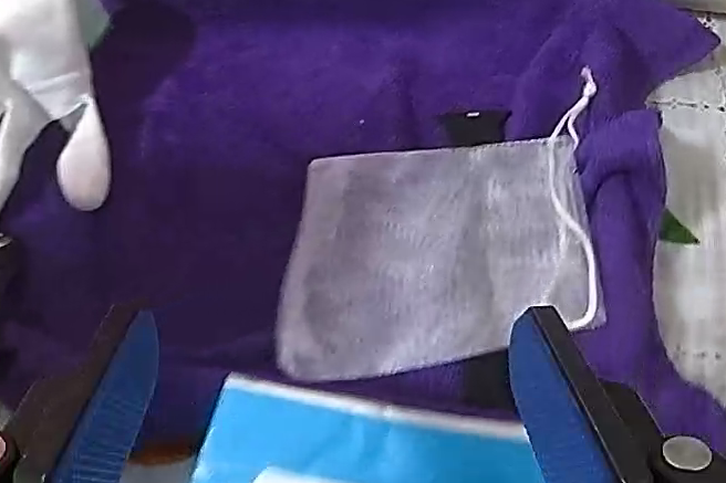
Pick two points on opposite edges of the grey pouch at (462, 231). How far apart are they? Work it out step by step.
Actual size ~ 11.0 cm
Edge pixels: (282, 279), (585, 199)
Size in pixels = sqrt((585 - 282)**2 + (279 - 199)**2) = 313 px
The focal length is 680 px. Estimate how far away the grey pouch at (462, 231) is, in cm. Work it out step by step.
Distance = focal length * actual size / size in pixels = 680 * 11.0 / 313 = 23.9 cm
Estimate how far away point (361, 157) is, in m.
0.27
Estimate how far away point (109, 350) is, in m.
0.09
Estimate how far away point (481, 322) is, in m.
0.21
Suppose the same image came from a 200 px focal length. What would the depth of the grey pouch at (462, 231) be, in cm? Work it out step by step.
Distance = focal length * actual size / size in pixels = 200 * 11.0 / 313 = 7.0 cm
